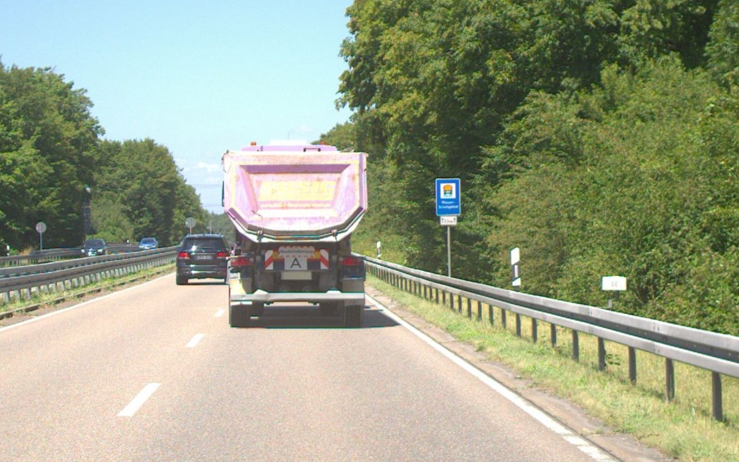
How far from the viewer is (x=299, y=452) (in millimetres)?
14727

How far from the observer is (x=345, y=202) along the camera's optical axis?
3480 centimetres

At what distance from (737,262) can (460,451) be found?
14.4 m

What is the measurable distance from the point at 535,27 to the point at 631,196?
16.0m

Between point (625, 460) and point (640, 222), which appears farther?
point (640, 222)

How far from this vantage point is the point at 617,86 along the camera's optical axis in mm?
48158

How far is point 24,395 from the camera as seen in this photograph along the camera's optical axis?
20053mm

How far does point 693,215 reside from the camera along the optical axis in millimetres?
30820

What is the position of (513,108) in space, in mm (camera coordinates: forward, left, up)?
(53165, -3718, 3148)

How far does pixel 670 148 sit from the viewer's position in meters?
34.2

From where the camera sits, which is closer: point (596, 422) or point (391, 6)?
point (596, 422)

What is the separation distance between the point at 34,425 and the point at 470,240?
46326 mm

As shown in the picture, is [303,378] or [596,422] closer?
[596,422]

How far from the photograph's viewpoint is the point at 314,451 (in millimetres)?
14727

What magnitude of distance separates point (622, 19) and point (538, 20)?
9.15 feet

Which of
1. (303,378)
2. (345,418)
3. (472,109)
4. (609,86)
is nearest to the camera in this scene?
(345,418)

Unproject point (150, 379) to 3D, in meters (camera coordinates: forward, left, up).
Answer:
(22.23, 2.40, -1.61)

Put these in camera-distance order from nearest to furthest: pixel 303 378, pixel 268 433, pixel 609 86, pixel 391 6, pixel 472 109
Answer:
pixel 268 433 < pixel 303 378 < pixel 609 86 < pixel 472 109 < pixel 391 6

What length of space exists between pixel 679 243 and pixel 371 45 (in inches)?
1740

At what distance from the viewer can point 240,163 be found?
34804 millimetres

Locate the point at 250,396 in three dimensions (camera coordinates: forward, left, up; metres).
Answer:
(19.95, 1.16, -1.61)

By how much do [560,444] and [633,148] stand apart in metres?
18.8

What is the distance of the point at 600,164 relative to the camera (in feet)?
133
